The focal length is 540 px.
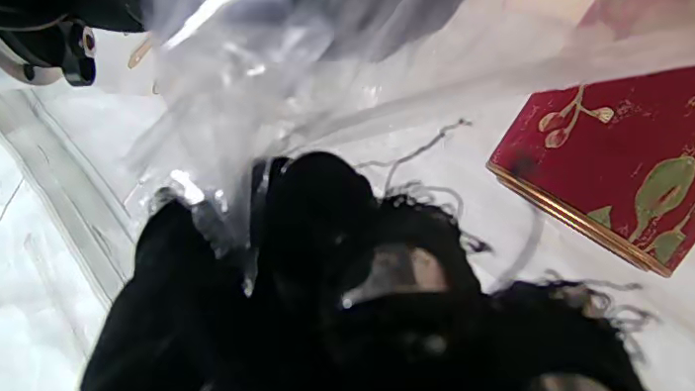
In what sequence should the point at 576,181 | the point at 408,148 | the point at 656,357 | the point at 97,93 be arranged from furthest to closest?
the point at 97,93 > the point at 408,148 > the point at 656,357 > the point at 576,181

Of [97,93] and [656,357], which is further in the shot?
[97,93]

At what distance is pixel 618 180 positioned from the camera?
21.9 centimetres

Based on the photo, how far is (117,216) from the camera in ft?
2.362

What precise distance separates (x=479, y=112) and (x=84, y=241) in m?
0.548

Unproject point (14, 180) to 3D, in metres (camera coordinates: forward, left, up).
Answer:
(0.843, 0.527, 0.024)

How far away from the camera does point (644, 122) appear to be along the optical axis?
0.218 metres

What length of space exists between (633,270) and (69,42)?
43.7cm

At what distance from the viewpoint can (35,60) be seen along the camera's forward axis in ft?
0.476

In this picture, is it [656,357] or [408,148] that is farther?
[408,148]

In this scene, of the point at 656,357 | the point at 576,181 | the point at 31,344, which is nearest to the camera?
the point at 576,181

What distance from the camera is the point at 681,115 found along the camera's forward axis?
0.217m

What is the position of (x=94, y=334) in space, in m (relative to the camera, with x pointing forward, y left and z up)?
(0.677, 0.317, -0.173)

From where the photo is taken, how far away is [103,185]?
74.9 cm

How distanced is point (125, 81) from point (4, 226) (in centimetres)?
29.1

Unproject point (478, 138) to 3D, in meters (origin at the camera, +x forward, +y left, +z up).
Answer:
(0.519, -0.126, 0.055)

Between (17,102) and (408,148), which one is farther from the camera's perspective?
(17,102)

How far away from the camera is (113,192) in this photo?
2.417ft

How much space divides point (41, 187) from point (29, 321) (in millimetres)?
200

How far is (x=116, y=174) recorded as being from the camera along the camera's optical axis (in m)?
0.744

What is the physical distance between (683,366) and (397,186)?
0.278 m

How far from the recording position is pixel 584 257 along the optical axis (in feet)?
1.495

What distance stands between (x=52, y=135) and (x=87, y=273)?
260 millimetres
